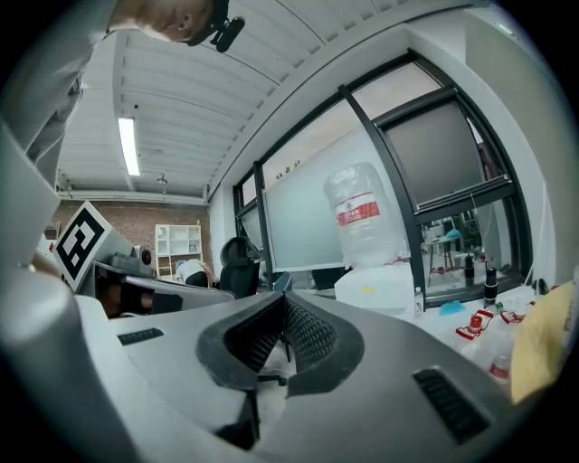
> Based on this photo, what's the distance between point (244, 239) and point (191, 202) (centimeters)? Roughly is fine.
About 304 cm
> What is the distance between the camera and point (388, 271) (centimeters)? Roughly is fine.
About 44 cm
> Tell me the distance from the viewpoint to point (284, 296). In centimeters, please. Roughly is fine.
About 10 cm
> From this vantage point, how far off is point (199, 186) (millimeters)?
About 2958 mm
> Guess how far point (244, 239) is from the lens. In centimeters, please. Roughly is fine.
About 77 cm
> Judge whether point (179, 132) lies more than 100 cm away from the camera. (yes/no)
Yes
